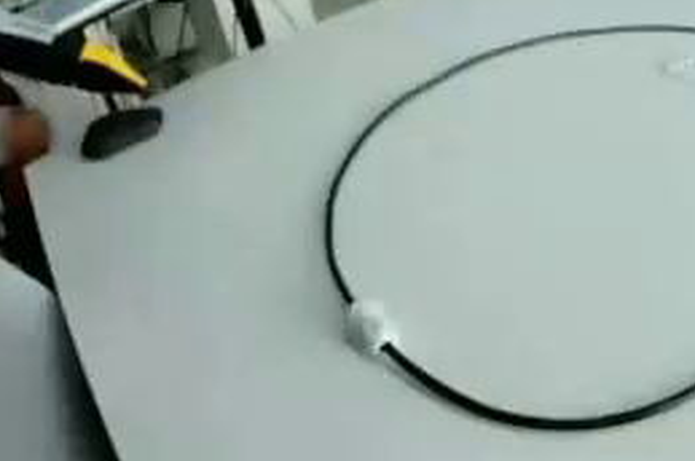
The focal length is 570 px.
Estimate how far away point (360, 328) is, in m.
0.304
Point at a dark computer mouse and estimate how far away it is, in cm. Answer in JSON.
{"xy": [114, 132], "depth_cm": 58.5}
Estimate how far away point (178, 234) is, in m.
0.444
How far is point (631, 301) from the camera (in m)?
0.276
